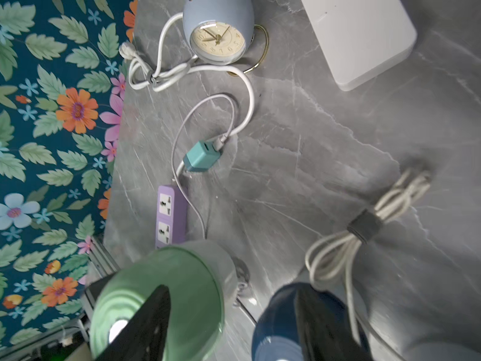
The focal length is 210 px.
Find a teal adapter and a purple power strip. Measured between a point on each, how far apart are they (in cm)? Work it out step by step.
Teal adapter: at (201, 157), depth ≈ 30.6 cm
Purple power strip: at (171, 216), depth ≈ 36.3 cm
Difference in the image plane ≈ 11.0 cm
Depth difference = 36.3 - 30.6 = 5.7 cm
Distance = √(difference in the image plane² + depth difference²) = √(11.0² + 5.7²) = 12.4 cm
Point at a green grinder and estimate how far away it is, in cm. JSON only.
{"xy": [187, 286], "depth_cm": 15.5}
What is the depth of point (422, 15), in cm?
18.6
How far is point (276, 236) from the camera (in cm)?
27.4
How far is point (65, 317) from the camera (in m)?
0.69
